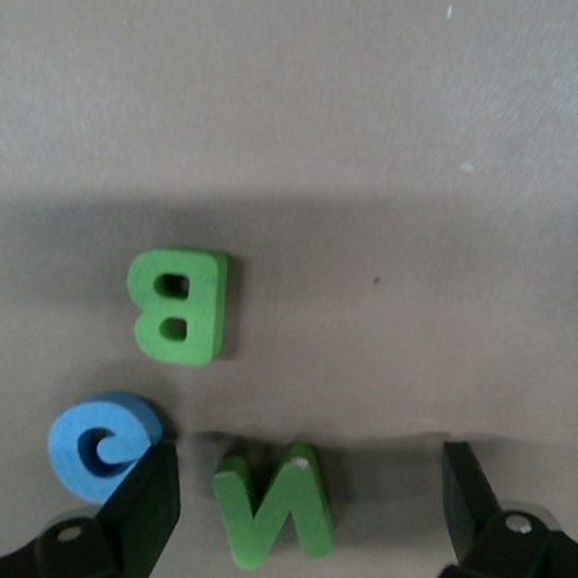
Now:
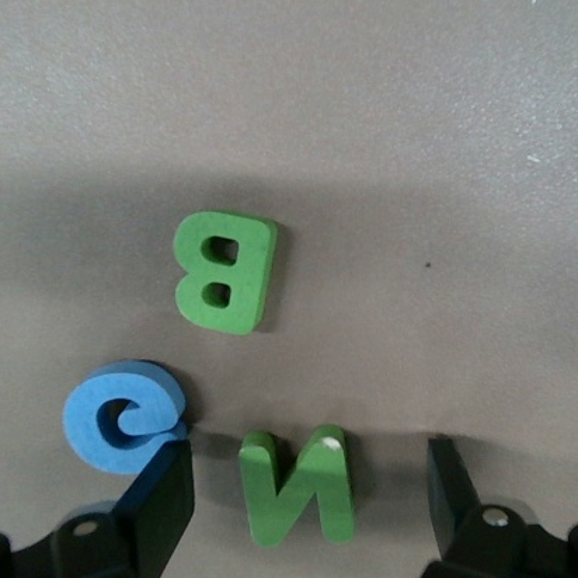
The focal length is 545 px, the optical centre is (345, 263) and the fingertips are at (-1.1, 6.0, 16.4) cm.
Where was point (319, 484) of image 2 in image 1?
[293, 503]
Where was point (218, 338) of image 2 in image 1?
[181, 370]
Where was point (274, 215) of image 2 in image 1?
[223, 246]
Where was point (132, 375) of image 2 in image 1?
[106, 404]
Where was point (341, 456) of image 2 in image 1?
[311, 474]
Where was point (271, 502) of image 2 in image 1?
[248, 525]
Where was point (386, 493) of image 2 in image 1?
[362, 505]
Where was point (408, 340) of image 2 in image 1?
[367, 355]
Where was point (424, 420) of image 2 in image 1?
[392, 430]
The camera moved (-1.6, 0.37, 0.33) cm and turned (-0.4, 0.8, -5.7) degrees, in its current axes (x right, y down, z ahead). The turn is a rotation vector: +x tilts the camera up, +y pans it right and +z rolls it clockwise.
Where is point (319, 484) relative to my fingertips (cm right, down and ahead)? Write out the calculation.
Match in image 1: (293, 503)
Lens distortion: small
Corrected for the turn = (293, 503) rotated by (0.4, -0.8, 5.7) degrees = (262, 492)
Parallax in x = 262 - 319 = -57 px
Pixels from centre = 262 - 345 = -83 px
Depth = (focal length * move right - pixels from centre * move ahead) / parallax = (545 * (-1.6) - (-83) * 0.33) / (-57) = (-872 - (-27.39)) / (-57) = -844.61 / (-57) = 14.8 cm
Right of the camera = (x - centre x) * depth / focal length = (319 - 345) * 14.8 / 545 = -0.7 cm
Down from the camera = (y - centre y) * depth / focal length = (484 - 263) * 14.8 / 545 = 6.0 cm
From the fingertips = (right, down, depth) - fingertips = (-0.7, 6.0, 14.8) - (-1.1, 6.0, 16.4) = (0.4, 0.0, -1.6) cm
Between the fingers? yes
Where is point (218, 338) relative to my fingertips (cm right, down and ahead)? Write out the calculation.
Match in image 1: (181, 370)
Lens distortion: small
Corrected for the turn = (181, 370) rotated by (0.4, -0.8, 5.7) degrees = (163, 349)
Parallax in x = 163 - 218 = -55 px
Pixels from centre = 163 - 345 = -182 px
Depth = (focal length * move right - pixels from centre * move ahead) / parallax = (545 * (-1.6) - (-182) * 0.33) / (-55) = (-872 - (-60.06)) / (-55) = -811.94 / (-55) = 14.8 cm
Right of the camera = (x - centre x) * depth / focal length = (218 - 345) * 14.8 / 545 = -3.4 cm
Down from the camera = (y - centre y) * depth / focal length = (338 - 263) * 14.8 / 545 = 2.0 cm
From the fingertips = (right, down, depth) - fingertips = (-3.4, 2.0, 14.8) - (-1.1, 6.0, 16.4) = (-2.3, -4.0, -1.6) cm
Between the fingers? no
